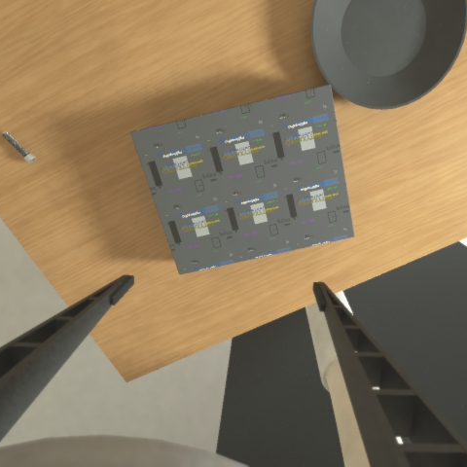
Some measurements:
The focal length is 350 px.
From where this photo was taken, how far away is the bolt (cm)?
44.0 cm

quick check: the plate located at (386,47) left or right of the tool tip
right

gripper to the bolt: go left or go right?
left

